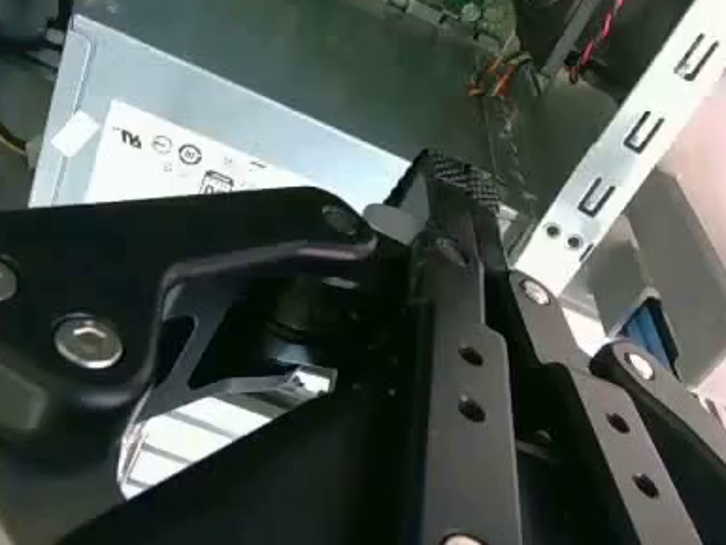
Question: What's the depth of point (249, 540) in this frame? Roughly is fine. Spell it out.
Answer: seven centimetres

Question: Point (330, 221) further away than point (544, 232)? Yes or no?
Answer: no

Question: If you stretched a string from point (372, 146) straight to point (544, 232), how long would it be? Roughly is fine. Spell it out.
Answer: five centimetres

